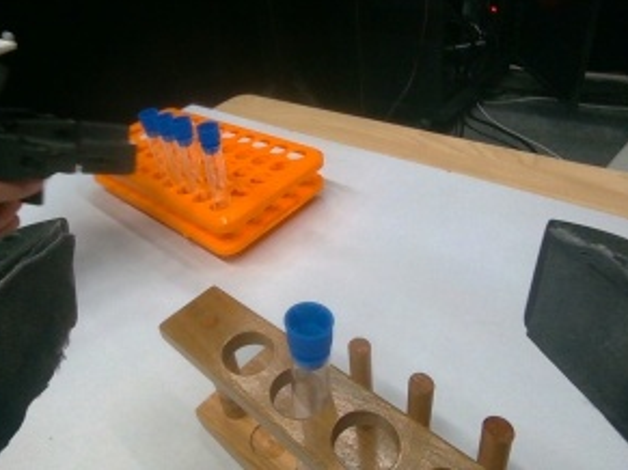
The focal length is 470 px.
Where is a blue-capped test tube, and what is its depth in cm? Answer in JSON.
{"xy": [210, 130], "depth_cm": 32.6}
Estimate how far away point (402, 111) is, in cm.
160.9
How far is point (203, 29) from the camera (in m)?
1.423
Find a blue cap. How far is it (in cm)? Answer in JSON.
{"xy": [307, 318], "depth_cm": 16.0}
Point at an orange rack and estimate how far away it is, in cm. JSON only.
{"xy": [272, 164], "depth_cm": 40.7}
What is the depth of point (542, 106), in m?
1.739
